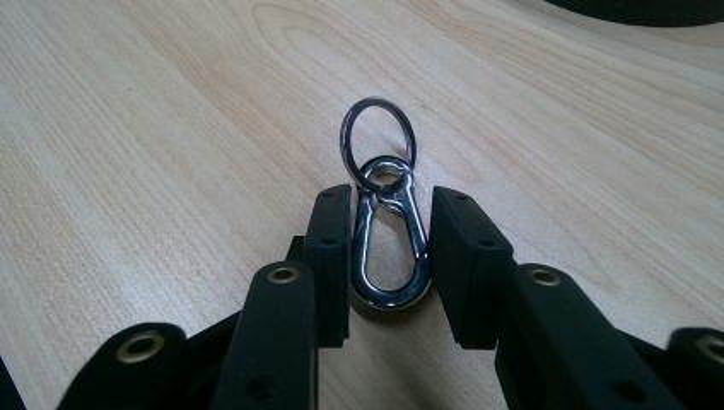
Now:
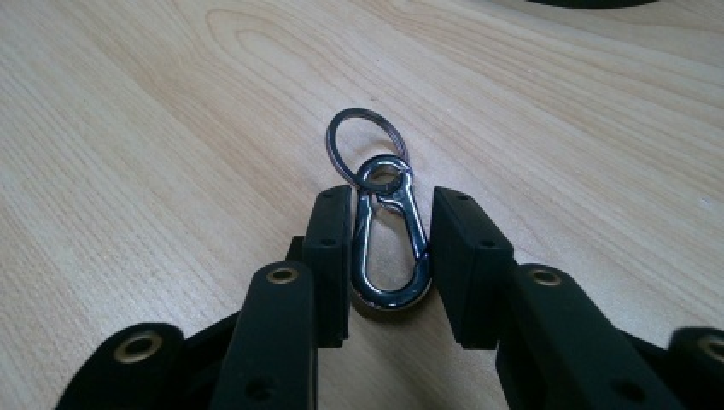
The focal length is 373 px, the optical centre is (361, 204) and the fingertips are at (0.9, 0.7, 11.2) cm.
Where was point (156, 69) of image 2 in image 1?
[202, 61]
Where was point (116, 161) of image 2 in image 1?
[161, 153]
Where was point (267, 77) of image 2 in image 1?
[315, 77]
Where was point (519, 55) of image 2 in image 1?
[574, 70]
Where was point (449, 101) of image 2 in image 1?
[503, 114]
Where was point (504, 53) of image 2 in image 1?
[559, 68]
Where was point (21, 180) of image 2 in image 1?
[65, 167]
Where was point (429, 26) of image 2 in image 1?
[481, 35]
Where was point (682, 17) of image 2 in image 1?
out of view
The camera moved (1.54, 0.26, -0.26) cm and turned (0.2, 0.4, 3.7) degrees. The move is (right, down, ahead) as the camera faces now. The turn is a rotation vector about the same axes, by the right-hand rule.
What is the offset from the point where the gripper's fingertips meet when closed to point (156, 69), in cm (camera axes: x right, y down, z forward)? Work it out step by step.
Match in image 1: (202, 61)
Lens distortion: small
Corrected for the turn = (202, 61) rotated by (-0.2, -0.4, -3.7) degrees = (190, 73)
Disparity in x = 190 - 156 = 34 px
Pixels from centre = 190 - 361 = -171 px
Depth = (focal length * move right - pixels from centre * move ahead) / disparity = (373 * 1.54 - (-171) * (-0.26)) / 34 = (574.42 - 44.46) / 34 = 529.96 / 34 = 15.6 cm
Right of the camera = (x - centre x) * depth / focal length = (156 - 361) * 15.6 / 373 = -8.6 cm
Down from the camera = (y - centre y) * depth / focal length = (69 - 204) * 15.6 / 373 = -5.6 cm
Offset = (right, down, depth) - fingertips = (-8.6, -5.6, 15.6) - (0.9, 0.7, 11.2) = (-9.5, -6.3, 4.4) cm
Would closing now pinch that exact spot? no
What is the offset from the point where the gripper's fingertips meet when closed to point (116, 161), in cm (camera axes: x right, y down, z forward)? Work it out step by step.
Match in image 1: (161, 153)
Lens distortion: small
Corrected for the turn = (161, 153) rotated by (-0.2, -0.4, -3.7) degrees = (155, 167)
Disparity in x = 155 - 116 = 39 px
Pixels from centre = 155 - 361 = -206 px
Depth = (focal length * move right - pixels from centre * move ahead) / disparity = (373 * 1.54 - (-206) * (-0.26)) / 39 = (574.42 - 53.56) / 39 = 520.86 / 39 = 13.4 cm
Right of the camera = (x - centre x) * depth / focal length = (116 - 361) * 13.4 / 373 = -8.8 cm
Down from the camera = (y - centre y) * depth / focal length = (161 - 204) * 13.4 / 373 = -1.5 cm
Offset = (right, down, depth) - fingertips = (-8.8, -1.5, 13.4) - (0.9, 0.7, 11.2) = (-9.7, -2.2, 2.2) cm
Would closing now pinch that exact spot? no
